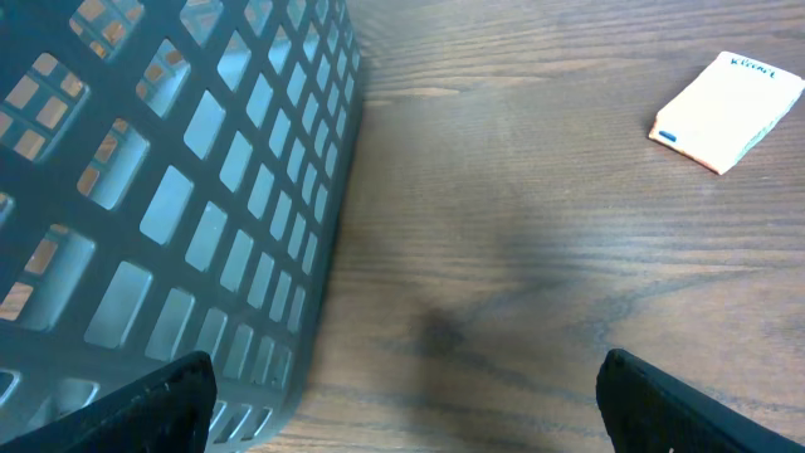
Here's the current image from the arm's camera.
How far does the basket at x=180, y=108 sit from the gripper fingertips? ~0.113 m.
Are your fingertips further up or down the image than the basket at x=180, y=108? Down.
